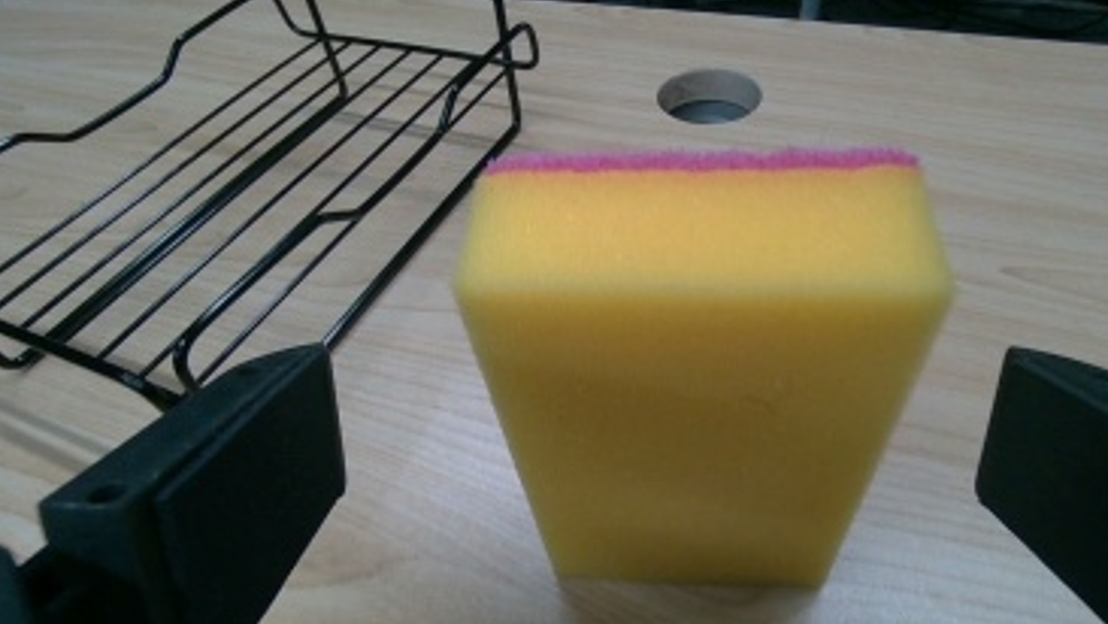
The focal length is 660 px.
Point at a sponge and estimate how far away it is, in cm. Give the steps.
Location: (706, 358)
Opposite edges: (482, 369), (918, 369)
Span in the image = 918 - 482 = 436 px
Real span: about 6.7 cm
Depth = focal length * real span / span in the image = 660 * 6.7 / 436 = 10.1 cm
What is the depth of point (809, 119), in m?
0.300
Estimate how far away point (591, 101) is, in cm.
32.5
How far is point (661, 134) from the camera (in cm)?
30.3
